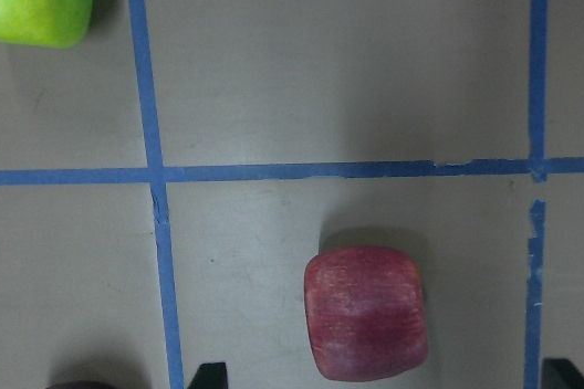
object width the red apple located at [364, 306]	2.5 inches
